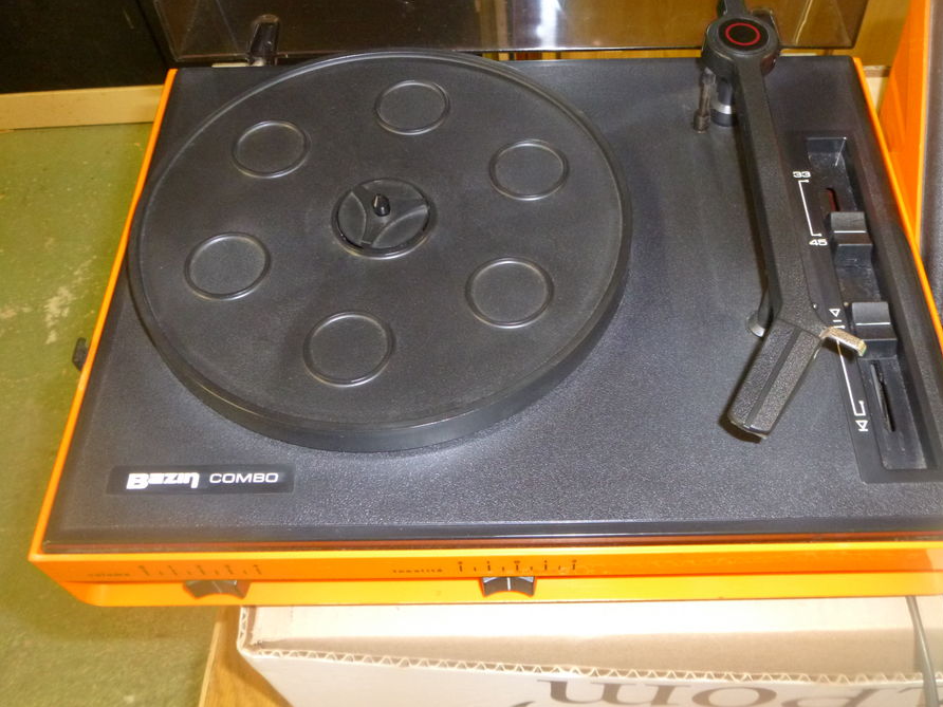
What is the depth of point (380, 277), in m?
0.406
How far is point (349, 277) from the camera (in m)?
0.406
